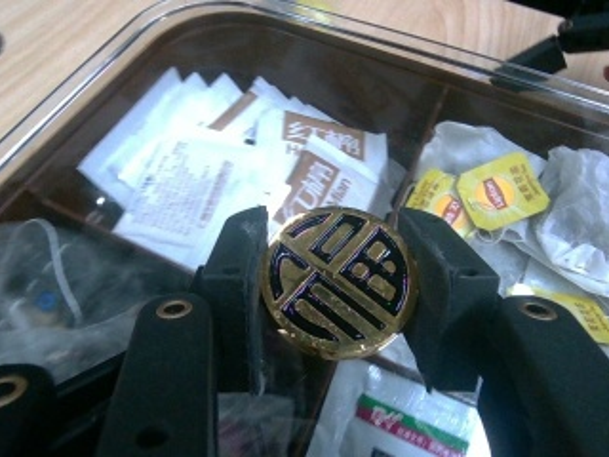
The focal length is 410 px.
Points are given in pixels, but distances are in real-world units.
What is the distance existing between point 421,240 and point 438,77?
12.3 centimetres

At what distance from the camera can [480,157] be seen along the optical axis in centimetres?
18.5

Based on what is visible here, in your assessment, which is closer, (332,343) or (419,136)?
(332,343)

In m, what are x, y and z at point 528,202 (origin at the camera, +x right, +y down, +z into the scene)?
(0.093, -0.011, 0.174)

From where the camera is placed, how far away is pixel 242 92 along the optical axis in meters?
0.22

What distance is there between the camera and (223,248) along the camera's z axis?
8.5cm

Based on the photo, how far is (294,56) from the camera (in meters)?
0.21

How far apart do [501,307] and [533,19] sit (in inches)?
12.82

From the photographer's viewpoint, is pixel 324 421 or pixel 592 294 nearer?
pixel 324 421

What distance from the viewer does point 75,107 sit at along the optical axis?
6.33 inches

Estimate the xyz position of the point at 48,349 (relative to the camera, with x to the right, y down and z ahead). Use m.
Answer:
(-0.079, 0.037, 0.125)

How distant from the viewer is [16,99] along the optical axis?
0.814 feet

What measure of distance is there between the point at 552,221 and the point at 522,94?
0.06 metres

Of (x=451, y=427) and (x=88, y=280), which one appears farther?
(x=88, y=280)

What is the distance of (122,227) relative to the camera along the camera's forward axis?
168 mm

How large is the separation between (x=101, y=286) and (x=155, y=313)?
0.09m

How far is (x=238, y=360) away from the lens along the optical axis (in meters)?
0.08

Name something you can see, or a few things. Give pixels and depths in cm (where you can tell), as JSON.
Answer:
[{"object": "round gold-and-black knob", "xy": [337, 282], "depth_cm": 8.7}, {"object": "clear lid", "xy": [126, 44]}]
